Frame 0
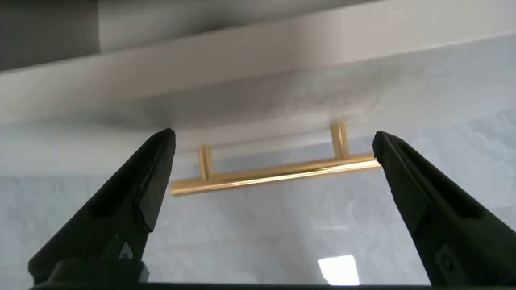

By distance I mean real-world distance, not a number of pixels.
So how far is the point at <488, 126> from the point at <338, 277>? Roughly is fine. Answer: About 0.50 m.
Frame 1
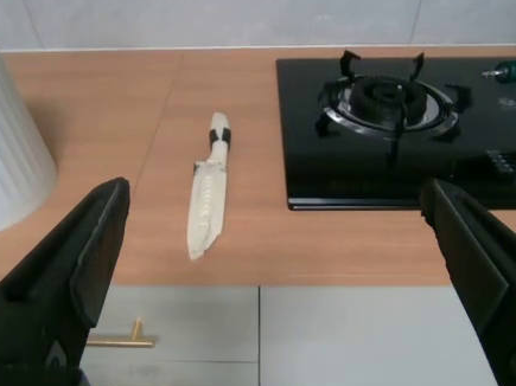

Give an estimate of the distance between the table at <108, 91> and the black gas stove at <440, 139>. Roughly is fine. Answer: About 0.53 m.
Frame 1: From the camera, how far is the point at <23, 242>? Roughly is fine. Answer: About 0.41 m.
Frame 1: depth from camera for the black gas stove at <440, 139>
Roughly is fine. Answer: About 0.54 m.
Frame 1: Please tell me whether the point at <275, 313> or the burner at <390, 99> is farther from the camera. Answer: The burner at <390, 99>.
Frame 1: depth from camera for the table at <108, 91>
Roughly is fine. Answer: About 0.65 m.
